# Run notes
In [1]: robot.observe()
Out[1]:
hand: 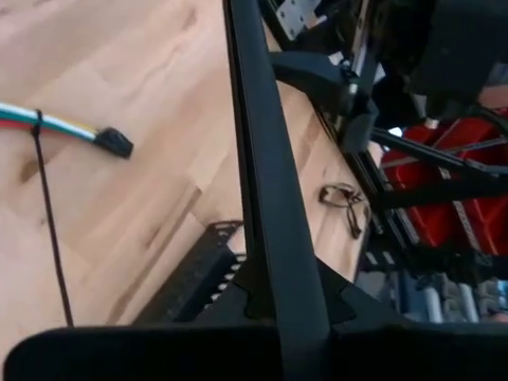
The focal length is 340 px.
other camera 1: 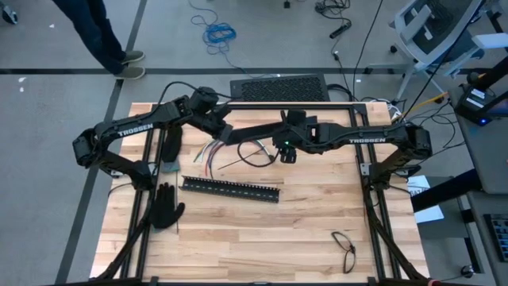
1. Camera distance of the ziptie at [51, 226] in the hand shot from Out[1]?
The camera depth at the ziptie at [51, 226] in the hand shot from Out[1] is 10.5 in.
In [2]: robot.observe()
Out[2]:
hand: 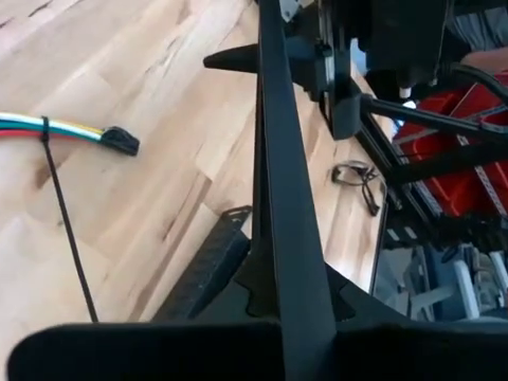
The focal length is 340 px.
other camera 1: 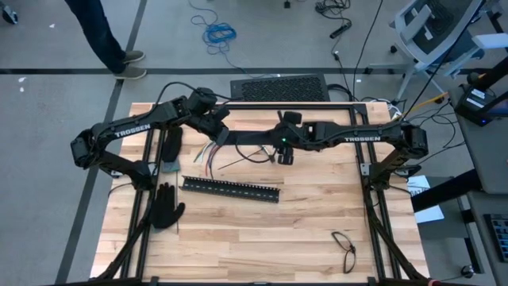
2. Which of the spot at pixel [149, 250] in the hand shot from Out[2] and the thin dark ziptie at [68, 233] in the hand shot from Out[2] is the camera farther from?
Looking at the spot at pixel [149, 250] in the hand shot from Out[2] and the thin dark ziptie at [68, 233] in the hand shot from Out[2], the one further back is the spot at pixel [149, 250] in the hand shot from Out[2].
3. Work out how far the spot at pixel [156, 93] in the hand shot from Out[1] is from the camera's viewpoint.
The spot at pixel [156, 93] in the hand shot from Out[1] appears at a camera distance of 14.5 in.
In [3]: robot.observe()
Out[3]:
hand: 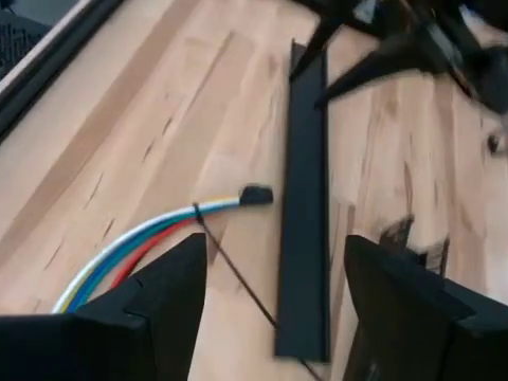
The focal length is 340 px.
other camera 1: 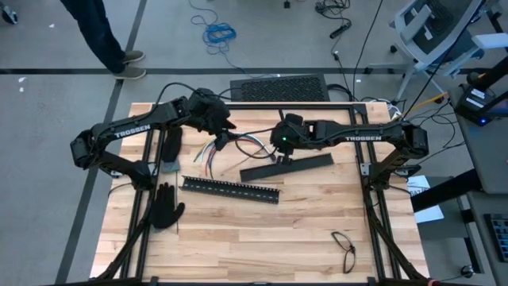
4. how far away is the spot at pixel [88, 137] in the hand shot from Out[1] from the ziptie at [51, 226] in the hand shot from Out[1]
The segment joining the ziptie at [51, 226] in the hand shot from Out[1] and the spot at pixel [88, 137] in the hand shot from Out[1] has a length of 3.2 in.
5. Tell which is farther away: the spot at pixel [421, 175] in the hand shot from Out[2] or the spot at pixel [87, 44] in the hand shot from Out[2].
Looking at the spot at pixel [421, 175] in the hand shot from Out[2] and the spot at pixel [87, 44] in the hand shot from Out[2], the one further back is the spot at pixel [421, 175] in the hand shot from Out[2].
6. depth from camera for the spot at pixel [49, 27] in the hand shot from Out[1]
The distance from the camera to the spot at pixel [49, 27] in the hand shot from Out[1] comes out to 11.4 in.
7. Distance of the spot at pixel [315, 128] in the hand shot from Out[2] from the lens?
The depth of the spot at pixel [315, 128] in the hand shot from Out[2] is 23.2 in.
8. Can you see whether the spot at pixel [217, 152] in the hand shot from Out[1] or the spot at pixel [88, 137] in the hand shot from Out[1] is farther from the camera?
Of the spot at pixel [217, 152] in the hand shot from Out[1] and the spot at pixel [88, 137] in the hand shot from Out[1], the more distant from the viewpoint is the spot at pixel [217, 152] in the hand shot from Out[1].
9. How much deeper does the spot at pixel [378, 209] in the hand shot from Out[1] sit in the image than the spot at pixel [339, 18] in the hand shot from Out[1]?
The spot at pixel [378, 209] in the hand shot from Out[1] is farther from the camera than the spot at pixel [339, 18] in the hand shot from Out[1] by 8.8 in.
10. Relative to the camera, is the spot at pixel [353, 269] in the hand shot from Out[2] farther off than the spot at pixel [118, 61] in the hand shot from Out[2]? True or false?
True
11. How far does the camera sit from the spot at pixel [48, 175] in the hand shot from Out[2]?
Relative to the camera, the spot at pixel [48, 175] in the hand shot from Out[2] sits at a depth of 10.9 in.
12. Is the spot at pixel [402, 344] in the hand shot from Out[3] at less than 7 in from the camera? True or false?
True
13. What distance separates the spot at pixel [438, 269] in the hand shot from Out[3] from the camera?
The distance from the camera to the spot at pixel [438, 269] in the hand shot from Out[3] is 13.4 in.
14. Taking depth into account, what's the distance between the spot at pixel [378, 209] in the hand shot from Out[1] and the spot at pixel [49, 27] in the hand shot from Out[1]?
The estimated distance from the spot at pixel [49, 27] in the hand shot from Out[1] to the spot at pixel [378, 209] in the hand shot from Out[1] is 27.6 in.
